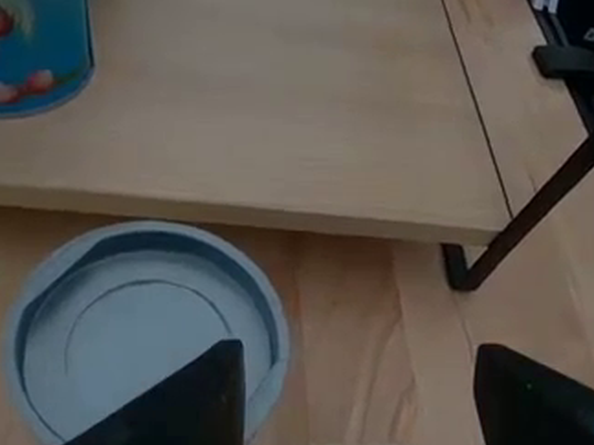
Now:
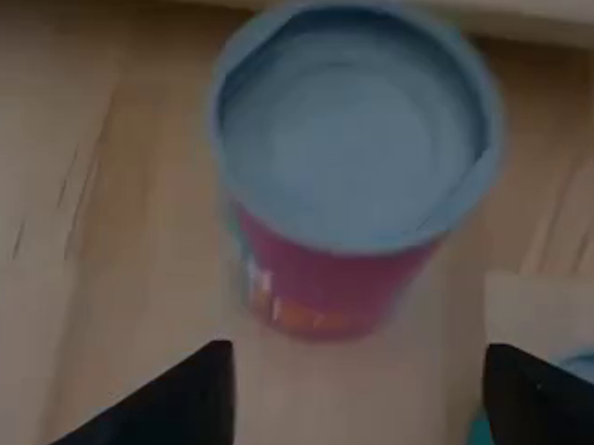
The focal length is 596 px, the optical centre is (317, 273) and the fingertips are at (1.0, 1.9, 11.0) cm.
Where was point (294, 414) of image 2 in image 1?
out of view
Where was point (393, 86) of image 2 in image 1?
[192, 301]
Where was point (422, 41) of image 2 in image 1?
[216, 257]
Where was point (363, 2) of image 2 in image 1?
[161, 227]
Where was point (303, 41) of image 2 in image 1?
[104, 265]
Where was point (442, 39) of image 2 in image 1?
[232, 256]
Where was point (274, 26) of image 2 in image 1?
[75, 258]
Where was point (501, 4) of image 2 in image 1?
[302, 208]
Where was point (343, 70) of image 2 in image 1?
[144, 288]
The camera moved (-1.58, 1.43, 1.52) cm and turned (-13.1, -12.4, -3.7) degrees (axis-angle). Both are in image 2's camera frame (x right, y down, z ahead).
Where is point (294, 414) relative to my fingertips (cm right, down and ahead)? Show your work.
Match in image 1: out of view, so can't triangulate
Depth ≈ 18.7 cm
Right of the camera = (x - centre x) * depth / focal length = (294 - 317) * 18.7 / 596 = -0.7 cm
Down from the camera = (y - centre y) * depth / focal length = (414 - 273) * 18.7 / 596 = 4.4 cm
Offset = (right, down, depth) - fingertips = (-0.7, 4.4, 18.7) - (1.0, 1.9, 11.0) = (-1.7, 2.5, 7.7) cm
Would closing now pinch that exact spot? no
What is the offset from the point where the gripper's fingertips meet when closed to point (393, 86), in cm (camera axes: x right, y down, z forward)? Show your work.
Match in image 1: (192, 301)
Lens distortion: small
Without the rotation = (192, 301) rotated by (13.1, 12.4, 3.7) degrees = (325, 160)
Shift in y = 160 - 86 = 74 px
Pixels from centre = 160 - 273 = -113 px
Depth = (focal length * move down - pixels from centre * move ahead) / shift = (596 * 1.43 - (-113) * 1.52) / 74 = (852.28 - (-171.76)) / 74 = 1024.04 / 74 = 13.8 cm
Right of the camera = (x - centre x) * depth / focal length = (393 - 317) * 13.8 / 596 = 1.8 cm
Down from the camera = (y - centre y) * depth / focal length = (86 - 273) * 13.8 / 596 = -4.3 cm
Offset = (right, down, depth) - fingertips = (1.8, -4.3, 13.8) - (1.0, 1.9, 11.0) = (0.8, -6.2, 2.8) cm
Would closing now pinch that exact spot? no
